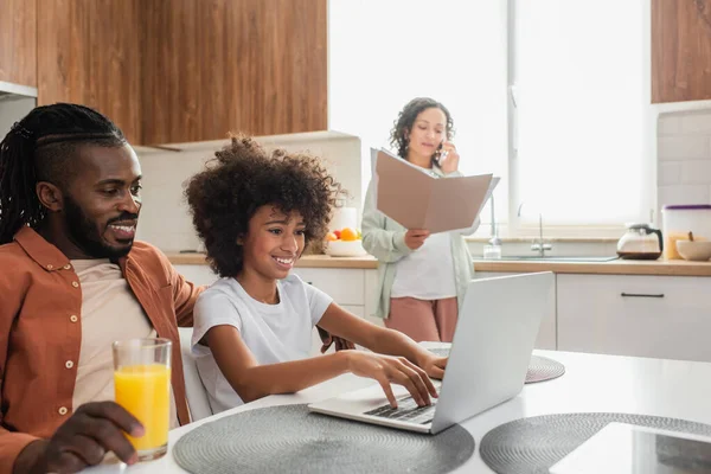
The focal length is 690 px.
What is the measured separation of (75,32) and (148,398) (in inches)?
114

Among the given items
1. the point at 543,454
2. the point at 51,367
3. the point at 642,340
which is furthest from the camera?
the point at 642,340

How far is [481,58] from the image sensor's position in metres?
3.37

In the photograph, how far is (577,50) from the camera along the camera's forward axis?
3.15 metres

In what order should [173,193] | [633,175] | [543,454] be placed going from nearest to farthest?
1. [543,454]
2. [633,175]
3. [173,193]

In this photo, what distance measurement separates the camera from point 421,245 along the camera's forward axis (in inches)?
93.3

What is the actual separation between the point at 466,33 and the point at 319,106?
0.85 m

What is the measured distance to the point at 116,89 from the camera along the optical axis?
3439 mm

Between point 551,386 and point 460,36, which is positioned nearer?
point 551,386

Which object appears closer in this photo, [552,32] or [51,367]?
[51,367]

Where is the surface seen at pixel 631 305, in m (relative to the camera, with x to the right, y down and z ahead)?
(0.97, 0.24, 2.41)

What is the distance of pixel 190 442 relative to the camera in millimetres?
792

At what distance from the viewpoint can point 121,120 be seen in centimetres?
348

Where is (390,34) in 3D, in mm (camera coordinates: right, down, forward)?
(181, -1047, 3551)

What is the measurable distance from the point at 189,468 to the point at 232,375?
0.45 meters

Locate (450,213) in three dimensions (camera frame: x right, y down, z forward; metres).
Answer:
(0.31, -0.08, 2.22)

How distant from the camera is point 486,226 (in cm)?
337

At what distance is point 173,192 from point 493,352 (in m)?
3.29

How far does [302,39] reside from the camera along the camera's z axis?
3.20m

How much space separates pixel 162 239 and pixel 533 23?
235cm

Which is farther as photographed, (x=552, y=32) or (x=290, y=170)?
(x=552, y=32)

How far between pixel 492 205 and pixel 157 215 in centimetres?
201

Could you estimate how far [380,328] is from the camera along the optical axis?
1485mm
